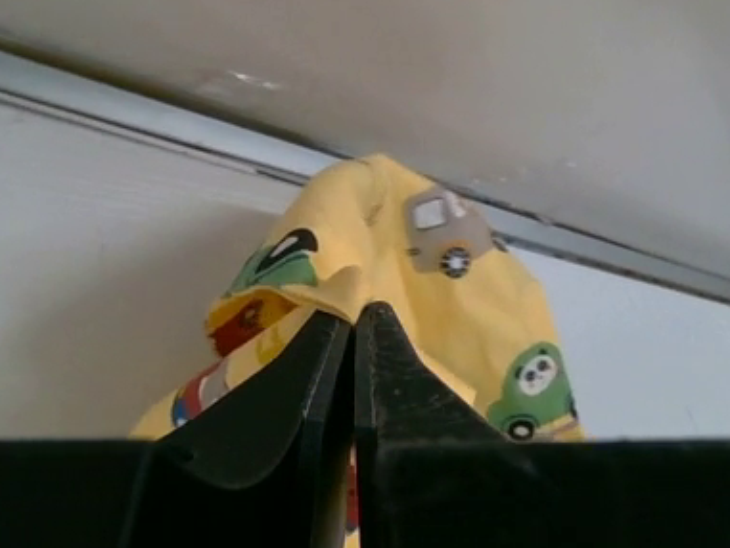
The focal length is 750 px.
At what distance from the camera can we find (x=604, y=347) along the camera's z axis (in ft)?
2.127

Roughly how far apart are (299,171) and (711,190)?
13.48 inches

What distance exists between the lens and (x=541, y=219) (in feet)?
2.102

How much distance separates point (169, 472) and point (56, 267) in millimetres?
365

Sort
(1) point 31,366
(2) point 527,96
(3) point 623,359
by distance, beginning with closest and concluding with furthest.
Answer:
(1) point 31,366, (2) point 527,96, (3) point 623,359

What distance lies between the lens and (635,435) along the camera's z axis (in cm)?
63.9

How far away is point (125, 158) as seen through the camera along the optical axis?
0.418 meters

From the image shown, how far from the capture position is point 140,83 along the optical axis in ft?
1.417

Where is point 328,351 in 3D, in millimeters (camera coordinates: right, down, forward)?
(-5, 12, 115)

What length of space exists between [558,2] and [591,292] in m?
0.342

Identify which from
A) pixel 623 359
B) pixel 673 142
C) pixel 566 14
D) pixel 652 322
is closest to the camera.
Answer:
pixel 566 14

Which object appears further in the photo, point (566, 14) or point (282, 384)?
point (566, 14)

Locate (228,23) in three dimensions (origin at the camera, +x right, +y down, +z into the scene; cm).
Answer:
(-7.1, -13.0, 38.5)

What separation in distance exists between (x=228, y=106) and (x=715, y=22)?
28.3 centimetres

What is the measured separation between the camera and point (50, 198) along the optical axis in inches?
15.15

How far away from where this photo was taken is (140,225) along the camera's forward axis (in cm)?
41.1

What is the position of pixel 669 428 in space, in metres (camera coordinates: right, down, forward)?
(0.275, 0.139, 0.677)

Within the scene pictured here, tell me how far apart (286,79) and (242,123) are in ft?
0.185

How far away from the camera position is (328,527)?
0.340ft

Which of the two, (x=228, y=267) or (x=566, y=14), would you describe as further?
(x=228, y=267)

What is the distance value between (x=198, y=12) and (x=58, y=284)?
0.503 feet

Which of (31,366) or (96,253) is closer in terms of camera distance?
(31,366)

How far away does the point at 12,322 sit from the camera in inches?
14.08
